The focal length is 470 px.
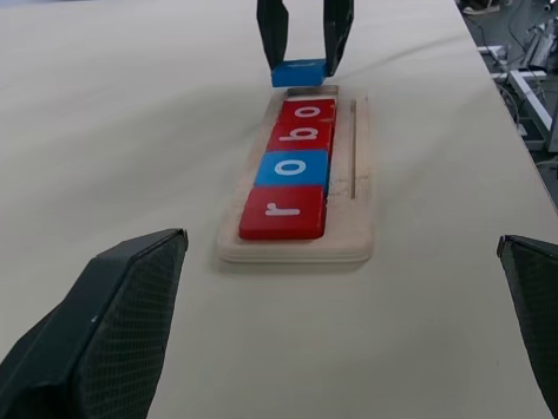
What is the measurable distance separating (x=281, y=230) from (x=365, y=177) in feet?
0.168

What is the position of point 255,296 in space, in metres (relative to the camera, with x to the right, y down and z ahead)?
(-0.008, 0.031, 0.166)

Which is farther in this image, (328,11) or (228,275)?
(328,11)

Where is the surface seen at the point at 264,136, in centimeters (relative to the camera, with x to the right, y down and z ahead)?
(-0.7, -4.0, 25.5)

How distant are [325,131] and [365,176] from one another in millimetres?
46

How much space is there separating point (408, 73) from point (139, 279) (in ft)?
0.959

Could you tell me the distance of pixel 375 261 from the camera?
0.174 meters

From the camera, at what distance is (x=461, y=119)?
25.8 cm

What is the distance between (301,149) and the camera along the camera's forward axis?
0.747 feet

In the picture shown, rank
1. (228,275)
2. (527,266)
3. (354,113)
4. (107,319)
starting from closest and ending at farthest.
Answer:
(107,319) < (527,266) < (228,275) < (354,113)

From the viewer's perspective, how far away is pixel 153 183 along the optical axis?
0.244 metres

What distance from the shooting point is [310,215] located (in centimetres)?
18.1

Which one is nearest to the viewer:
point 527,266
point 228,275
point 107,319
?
point 107,319

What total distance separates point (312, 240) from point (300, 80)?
157 millimetres

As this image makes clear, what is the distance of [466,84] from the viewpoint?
299 millimetres

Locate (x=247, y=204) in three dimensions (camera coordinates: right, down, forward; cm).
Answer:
(-1.3, -0.2, 19.2)

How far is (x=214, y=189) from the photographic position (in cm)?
23.2

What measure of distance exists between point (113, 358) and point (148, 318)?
0.043 feet

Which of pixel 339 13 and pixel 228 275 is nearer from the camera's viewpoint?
pixel 228 275

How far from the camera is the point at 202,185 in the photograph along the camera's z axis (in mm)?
236

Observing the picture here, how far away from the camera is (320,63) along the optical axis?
0.296 meters

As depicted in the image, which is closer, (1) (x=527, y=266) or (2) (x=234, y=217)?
(1) (x=527, y=266)

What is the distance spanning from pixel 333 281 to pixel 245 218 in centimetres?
4.3
